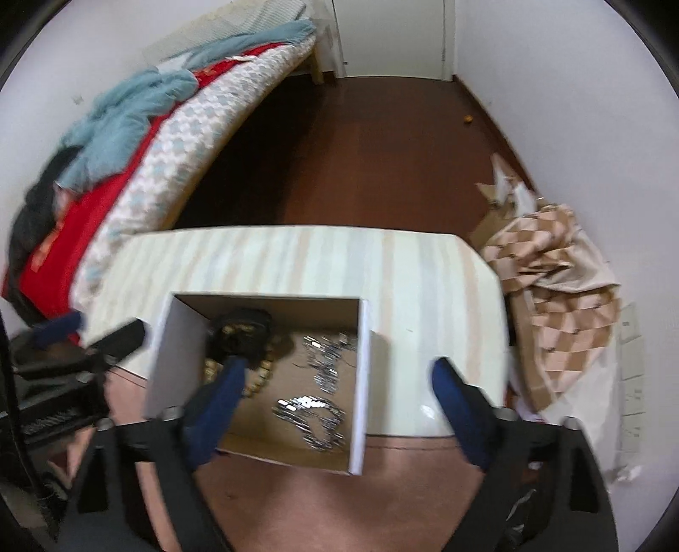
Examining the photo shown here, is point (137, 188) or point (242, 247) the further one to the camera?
point (137, 188)

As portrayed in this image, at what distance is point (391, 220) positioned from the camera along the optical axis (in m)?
0.874

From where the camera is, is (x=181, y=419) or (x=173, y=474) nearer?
(x=173, y=474)

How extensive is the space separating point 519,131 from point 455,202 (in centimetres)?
54.3

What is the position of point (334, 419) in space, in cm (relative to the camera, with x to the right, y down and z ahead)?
(-0.3, 11.6, 21.1)

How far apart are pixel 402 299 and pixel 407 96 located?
1.732 metres

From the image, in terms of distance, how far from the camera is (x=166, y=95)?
501 mm

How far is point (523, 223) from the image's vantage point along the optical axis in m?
0.492

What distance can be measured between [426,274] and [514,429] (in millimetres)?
210

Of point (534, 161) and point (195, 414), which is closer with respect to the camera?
point (195, 414)

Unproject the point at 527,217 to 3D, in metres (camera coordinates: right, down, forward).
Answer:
(0.462, -0.174, 0.495)

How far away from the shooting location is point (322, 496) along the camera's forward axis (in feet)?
0.588

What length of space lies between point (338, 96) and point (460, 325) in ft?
5.869

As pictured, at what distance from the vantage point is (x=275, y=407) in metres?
0.221

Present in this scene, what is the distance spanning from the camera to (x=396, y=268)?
26.9 centimetres

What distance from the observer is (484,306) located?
230 mm

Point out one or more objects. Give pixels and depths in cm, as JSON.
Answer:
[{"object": "box wall", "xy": [168, 361], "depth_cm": 19.6}]

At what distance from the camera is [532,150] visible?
29.05 inches
